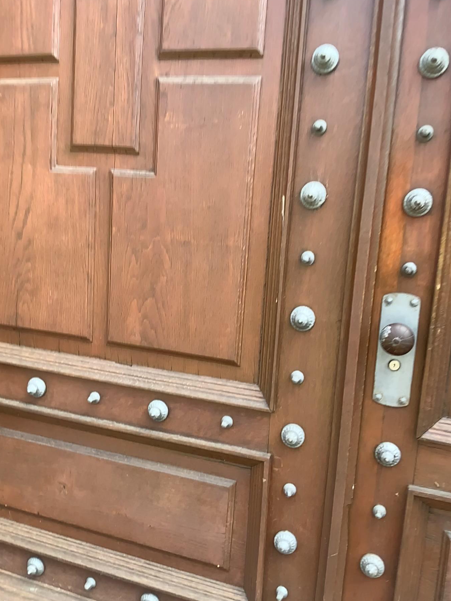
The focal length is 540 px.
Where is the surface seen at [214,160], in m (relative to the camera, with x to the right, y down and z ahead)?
(-0.03, -0.36, 1.38)

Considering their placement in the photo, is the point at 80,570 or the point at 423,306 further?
the point at 80,570

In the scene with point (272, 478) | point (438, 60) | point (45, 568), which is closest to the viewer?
point (438, 60)

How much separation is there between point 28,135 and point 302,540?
53.6 inches

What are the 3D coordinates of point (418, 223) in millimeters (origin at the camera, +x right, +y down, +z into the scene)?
(449, -179, 1250)

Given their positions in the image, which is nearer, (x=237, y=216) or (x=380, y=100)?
(x=380, y=100)

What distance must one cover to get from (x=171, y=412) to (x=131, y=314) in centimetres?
30

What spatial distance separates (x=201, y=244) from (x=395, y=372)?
1.93ft

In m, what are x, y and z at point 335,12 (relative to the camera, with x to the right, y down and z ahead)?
(0.25, -0.67, 1.24)

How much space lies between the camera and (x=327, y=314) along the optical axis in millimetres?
1331

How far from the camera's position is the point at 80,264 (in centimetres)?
154

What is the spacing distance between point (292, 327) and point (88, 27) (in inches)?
38.5

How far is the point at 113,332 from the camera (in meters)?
1.54

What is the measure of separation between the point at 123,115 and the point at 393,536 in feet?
4.24

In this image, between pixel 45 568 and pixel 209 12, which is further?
pixel 45 568

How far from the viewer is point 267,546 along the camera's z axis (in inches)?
57.5

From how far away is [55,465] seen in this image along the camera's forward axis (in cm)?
166

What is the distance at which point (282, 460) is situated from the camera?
141 cm

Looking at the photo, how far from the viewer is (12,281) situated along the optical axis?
1635 millimetres

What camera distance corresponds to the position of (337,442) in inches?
53.3

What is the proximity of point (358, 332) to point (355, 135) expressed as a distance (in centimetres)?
46

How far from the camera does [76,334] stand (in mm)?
1587

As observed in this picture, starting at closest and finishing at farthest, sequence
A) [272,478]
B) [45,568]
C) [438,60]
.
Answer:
[438,60] → [272,478] → [45,568]
